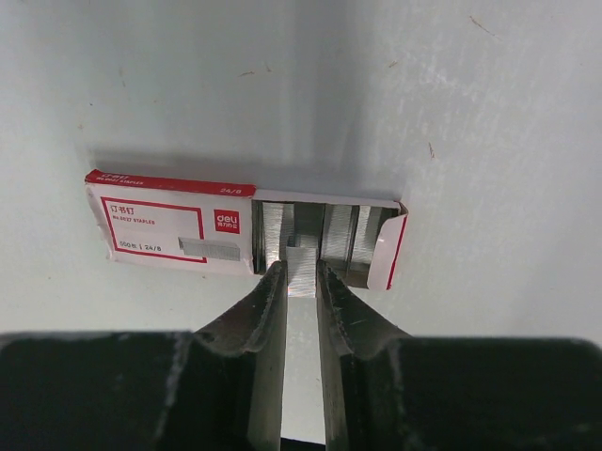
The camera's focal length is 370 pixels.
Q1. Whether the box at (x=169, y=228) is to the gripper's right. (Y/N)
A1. N

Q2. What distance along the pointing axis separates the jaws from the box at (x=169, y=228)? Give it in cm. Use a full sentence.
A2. Looking down the gripper's axis, the fingertips are behind the box at (x=169, y=228) by 1.3 cm.

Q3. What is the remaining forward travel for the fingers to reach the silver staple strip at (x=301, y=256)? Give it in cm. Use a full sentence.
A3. The forward offset of the silver staple strip at (x=301, y=256) from the gripper's fingertips along the tool axis is 0.7 cm.

